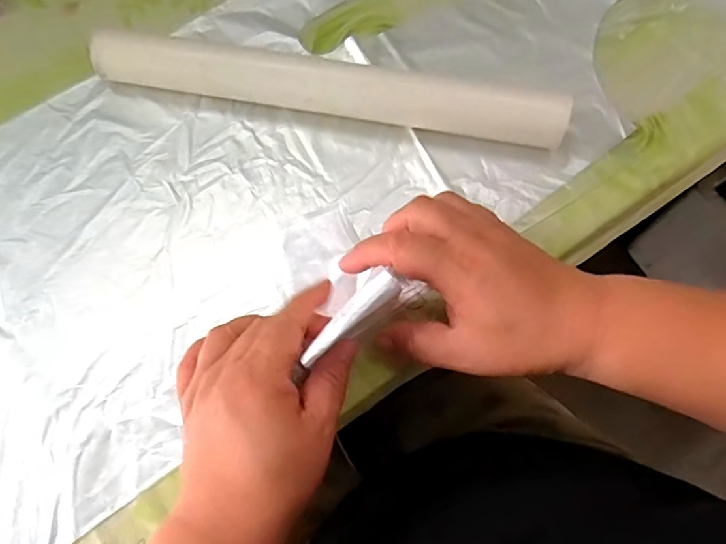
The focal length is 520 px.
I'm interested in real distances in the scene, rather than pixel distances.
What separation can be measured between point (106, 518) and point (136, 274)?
0.159 m

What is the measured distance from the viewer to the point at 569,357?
281 millimetres

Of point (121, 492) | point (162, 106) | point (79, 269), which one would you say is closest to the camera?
point (121, 492)

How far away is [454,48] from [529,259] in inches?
8.63

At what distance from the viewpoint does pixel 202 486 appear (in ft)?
0.873

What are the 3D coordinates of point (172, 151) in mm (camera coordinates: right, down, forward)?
(-148, -94, 405)

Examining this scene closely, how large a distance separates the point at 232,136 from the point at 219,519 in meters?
0.276

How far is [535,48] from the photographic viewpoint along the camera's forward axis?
42.7 centimetres

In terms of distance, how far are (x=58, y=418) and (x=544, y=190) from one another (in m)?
0.371

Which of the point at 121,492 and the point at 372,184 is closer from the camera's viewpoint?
the point at 121,492

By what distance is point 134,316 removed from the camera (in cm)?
36.4

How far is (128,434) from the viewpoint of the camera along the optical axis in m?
0.339

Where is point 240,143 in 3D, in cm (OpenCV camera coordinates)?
(-9.5, -10.0, 40.6)

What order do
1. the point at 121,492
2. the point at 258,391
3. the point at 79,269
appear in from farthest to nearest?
the point at 79,269, the point at 121,492, the point at 258,391

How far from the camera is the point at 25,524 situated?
0.324 metres

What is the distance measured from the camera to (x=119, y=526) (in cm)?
32.3

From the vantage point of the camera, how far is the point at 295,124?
1.349ft

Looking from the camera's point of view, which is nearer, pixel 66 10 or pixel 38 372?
pixel 38 372

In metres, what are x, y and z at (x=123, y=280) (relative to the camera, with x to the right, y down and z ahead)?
(-0.171, 0.006, 0.372)

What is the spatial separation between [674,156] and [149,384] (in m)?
0.410

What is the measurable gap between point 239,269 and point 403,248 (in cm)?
13.4

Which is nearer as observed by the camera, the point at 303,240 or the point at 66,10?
the point at 303,240

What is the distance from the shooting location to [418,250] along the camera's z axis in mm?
298
